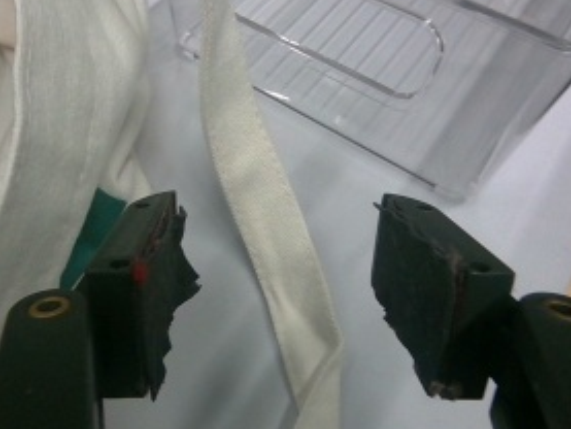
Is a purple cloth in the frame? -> no
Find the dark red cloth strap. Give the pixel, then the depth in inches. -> no dark red cloth strap visible
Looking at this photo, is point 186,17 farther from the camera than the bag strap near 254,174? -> yes
